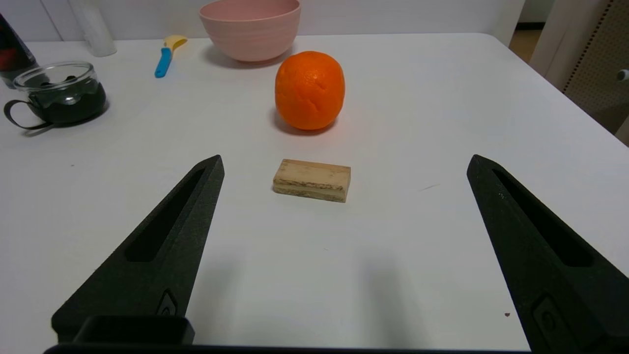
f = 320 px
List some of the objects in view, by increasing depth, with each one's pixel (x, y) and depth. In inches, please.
- wooden block: [328, 182], 10.5 in
- orange fruit: [310, 85], 12.0 in
- glass cup: [70, 93], 13.7 in
- pink bowl: [244, 30], 16.6 in
- white plastic bottle: [101, 26], 20.6 in
- blue and yellow spoon: [171, 43], 22.2 in

